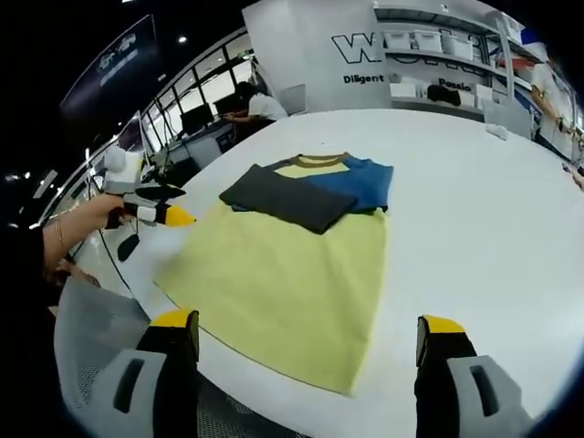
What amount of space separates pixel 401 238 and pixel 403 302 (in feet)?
0.29

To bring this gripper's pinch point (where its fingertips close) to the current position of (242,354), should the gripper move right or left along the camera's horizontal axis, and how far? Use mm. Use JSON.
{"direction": "left", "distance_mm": 75}

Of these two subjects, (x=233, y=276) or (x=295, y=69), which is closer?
(x=233, y=276)

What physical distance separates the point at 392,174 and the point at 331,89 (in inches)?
99.59

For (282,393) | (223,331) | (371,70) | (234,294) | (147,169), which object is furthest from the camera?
(371,70)

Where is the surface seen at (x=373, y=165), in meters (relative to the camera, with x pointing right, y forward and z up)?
(0.147, 0.368, 0.132)

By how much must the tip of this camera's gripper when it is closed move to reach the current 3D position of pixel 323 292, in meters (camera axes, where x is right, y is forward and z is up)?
(0.011, 0.072, -0.014)

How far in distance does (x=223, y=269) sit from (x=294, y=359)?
0.16 metres

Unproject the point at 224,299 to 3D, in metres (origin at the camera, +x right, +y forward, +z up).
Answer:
(-0.100, 0.219, -0.091)

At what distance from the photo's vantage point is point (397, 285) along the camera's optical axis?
18.4cm

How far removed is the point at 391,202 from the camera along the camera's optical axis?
280 mm

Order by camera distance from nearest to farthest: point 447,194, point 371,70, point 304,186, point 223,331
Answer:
point 223,331 → point 447,194 → point 304,186 → point 371,70

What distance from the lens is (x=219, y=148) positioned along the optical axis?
1.95 metres

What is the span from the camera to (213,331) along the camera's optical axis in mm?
188

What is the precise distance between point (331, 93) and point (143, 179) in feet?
8.35

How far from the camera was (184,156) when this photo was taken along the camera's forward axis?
214.7cm

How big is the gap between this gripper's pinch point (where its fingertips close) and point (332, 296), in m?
0.07

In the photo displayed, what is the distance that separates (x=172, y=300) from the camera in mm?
234

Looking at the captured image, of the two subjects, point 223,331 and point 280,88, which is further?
point 280,88

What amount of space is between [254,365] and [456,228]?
12.02 inches

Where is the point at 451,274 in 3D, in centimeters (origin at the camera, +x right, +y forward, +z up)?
(17.0, 16.9, -5.2)

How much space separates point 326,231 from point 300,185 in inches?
5.46

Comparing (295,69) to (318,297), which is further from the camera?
(295,69)

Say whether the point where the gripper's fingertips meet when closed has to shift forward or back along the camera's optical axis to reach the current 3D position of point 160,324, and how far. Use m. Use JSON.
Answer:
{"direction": "back", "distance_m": 0.057}

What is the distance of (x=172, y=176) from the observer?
2.20m

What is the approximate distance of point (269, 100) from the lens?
5.841ft

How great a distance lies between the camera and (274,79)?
196.0 centimetres
